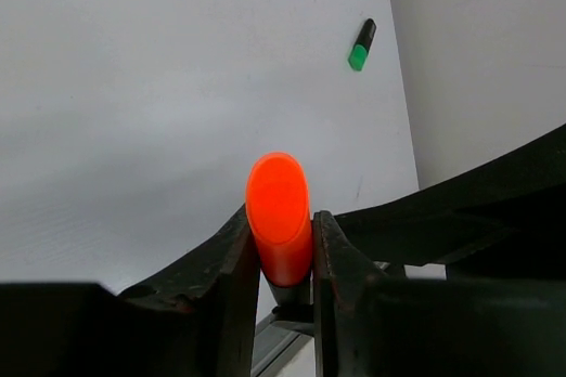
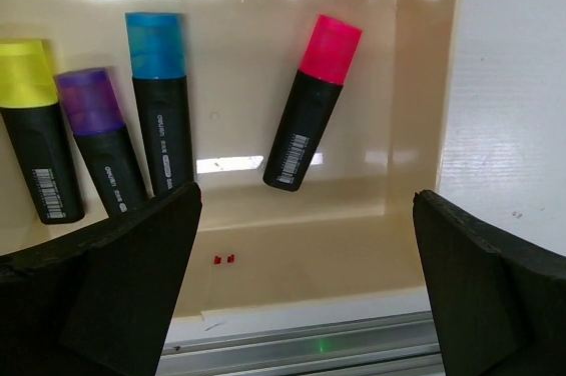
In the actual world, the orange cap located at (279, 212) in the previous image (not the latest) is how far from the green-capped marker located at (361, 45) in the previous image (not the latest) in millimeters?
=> 575 mm
